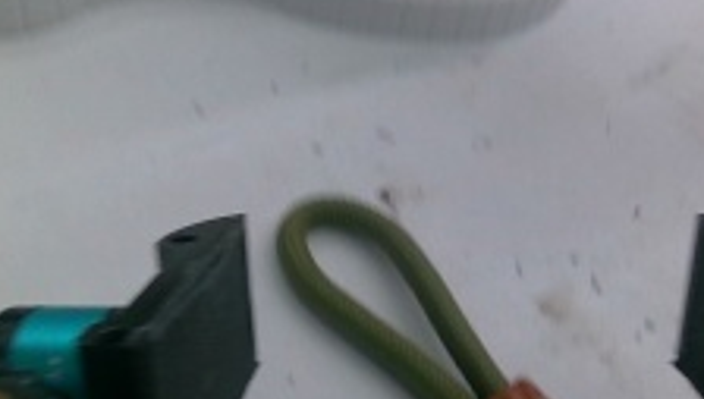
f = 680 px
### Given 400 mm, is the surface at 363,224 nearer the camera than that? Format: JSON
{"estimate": true}

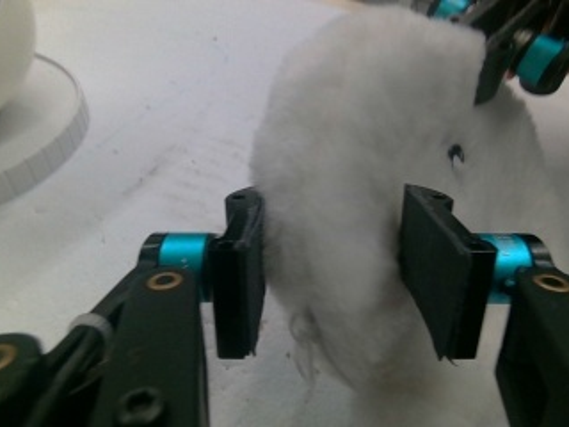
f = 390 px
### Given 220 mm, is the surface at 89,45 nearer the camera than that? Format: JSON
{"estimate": false}

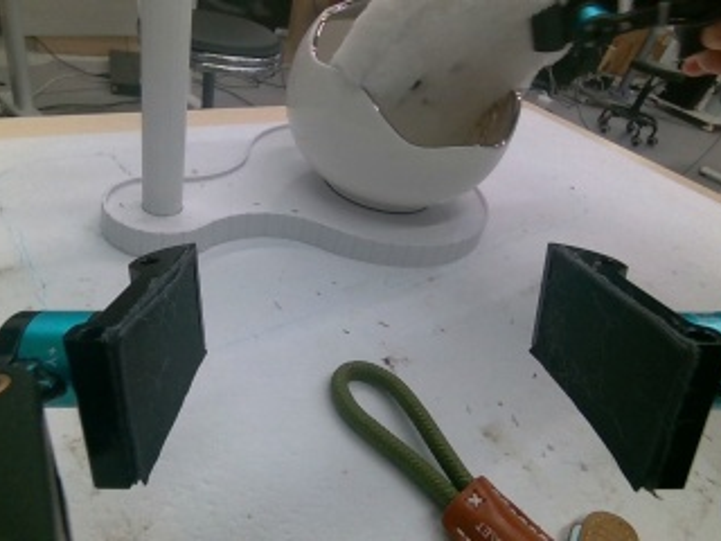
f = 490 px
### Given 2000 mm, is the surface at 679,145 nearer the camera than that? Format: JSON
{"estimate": false}

